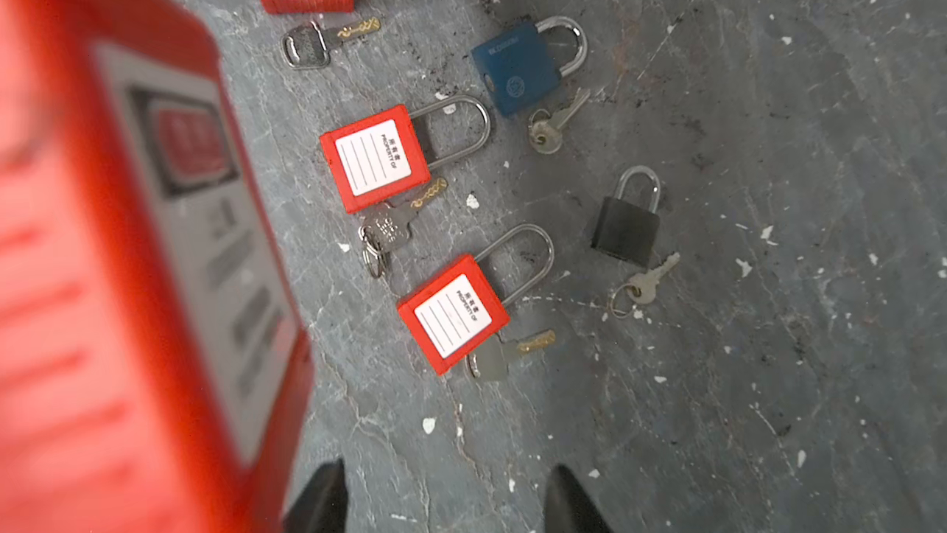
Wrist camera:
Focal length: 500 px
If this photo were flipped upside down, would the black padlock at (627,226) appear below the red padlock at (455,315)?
Yes
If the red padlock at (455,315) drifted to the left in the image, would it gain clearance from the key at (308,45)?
No
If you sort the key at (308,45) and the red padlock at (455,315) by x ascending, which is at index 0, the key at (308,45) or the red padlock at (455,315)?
The key
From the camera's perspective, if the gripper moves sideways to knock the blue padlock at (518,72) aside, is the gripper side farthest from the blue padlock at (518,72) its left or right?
Left
